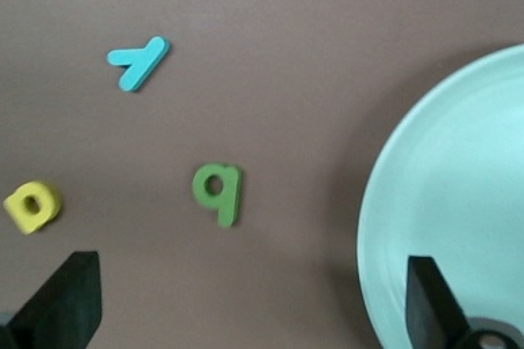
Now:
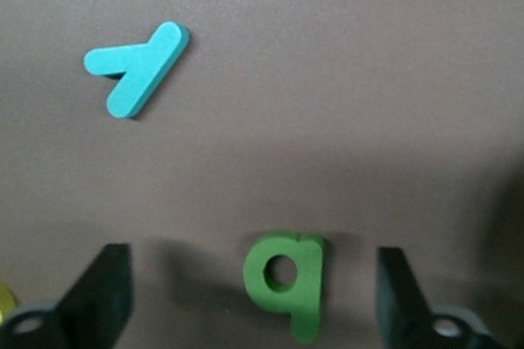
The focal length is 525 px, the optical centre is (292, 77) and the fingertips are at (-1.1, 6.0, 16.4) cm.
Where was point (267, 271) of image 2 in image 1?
[206, 184]
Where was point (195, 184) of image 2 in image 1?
[168, 132]
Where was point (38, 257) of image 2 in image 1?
[75, 171]
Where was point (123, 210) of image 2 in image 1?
[126, 146]
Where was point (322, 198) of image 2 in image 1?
[240, 145]
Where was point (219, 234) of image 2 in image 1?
[180, 162]
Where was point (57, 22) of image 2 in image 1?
[92, 32]
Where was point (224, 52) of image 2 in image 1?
[189, 56]
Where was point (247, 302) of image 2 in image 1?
[193, 202]
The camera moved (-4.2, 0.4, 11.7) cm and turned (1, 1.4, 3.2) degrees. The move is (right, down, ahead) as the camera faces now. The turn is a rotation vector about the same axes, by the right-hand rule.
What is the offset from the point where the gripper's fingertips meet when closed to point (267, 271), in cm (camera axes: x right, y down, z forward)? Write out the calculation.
Match in image 1: (206, 184)
Lens distortion: small
Without the rotation = (206, 184) rotated by (-1, -1.4, -3.2) degrees = (199, 199)
Shift in y = 199 − 271 = -72 px
Pixels from centre = 199 − 77 = 122 px
Depth = (focal length × move down − pixels from centre × move ahead) / shift = (525 × 0.4 − 122 × 11.7) / (-72) = (210 − 1427.4) / (-72) = -1217.4 / (-72) = 16.9 cm
Right of the camera = (x − centre x) × depth / focal length = (267 − 292) × 16.9 / 525 = -0.8 cm
Down from the camera = (y − centre y) × depth / focal length = (271 − 77) × 16.9 / 525 = 6.2 cm
Offset = (right, down, depth) − fingertips = (-0.8, 6.2, 16.9) − (-1.1, 6.0, 16.4) = (0.3, 0.2, 0.5) cm
Would the fingertips close on that exact spot? yes
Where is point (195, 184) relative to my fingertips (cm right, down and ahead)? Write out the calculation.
Match in image 1: (168, 132)
Lens distortion: small
Without the rotation = (168, 132) rotated by (-1, -1.4, -3.2) degrees = (158, 149)
Shift in x = 158 − 195 = -37 px
Pixels from centre = 158 − 292 = -134 px
Depth = (focal length × move right − pixels from centre × move ahead) / shift = (525 × (-4.2) − (-134) × 11.7) / (-37) = (-2205 − (-1567.8)) / (-37) = -637.2 / (-37) = 17.2 cm
Right of the camera = (x − centre x) × depth / focal length = (195 − 292) × 17.2 / 525 = -3.2 cm
Down from the camera = (y − centre y) × depth / focal length = (184 − 77) × 17.2 / 525 = 3.5 cm
Offset = (right, down, depth) − fingertips = (-3.2, 3.5, 17.2) − (-1.1, 6.0, 16.4) = (-2.1, -2.5, 0.8) cm
Would the fingertips close on that exact spot? no
